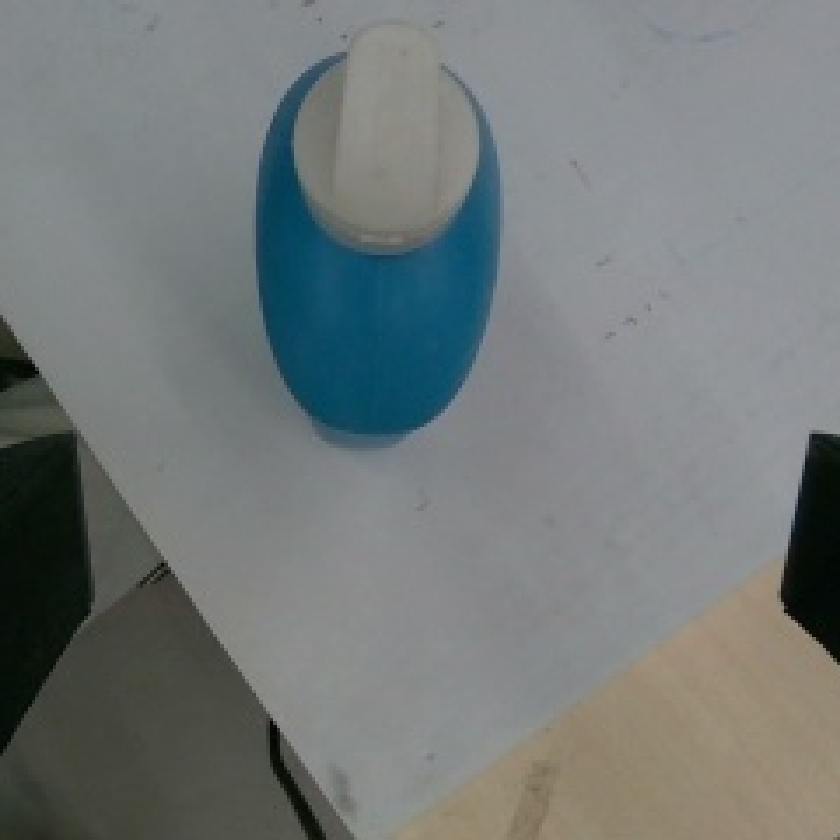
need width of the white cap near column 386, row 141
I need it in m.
Roughly 0.032 m
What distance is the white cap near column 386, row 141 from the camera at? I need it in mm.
Roughly 124 mm
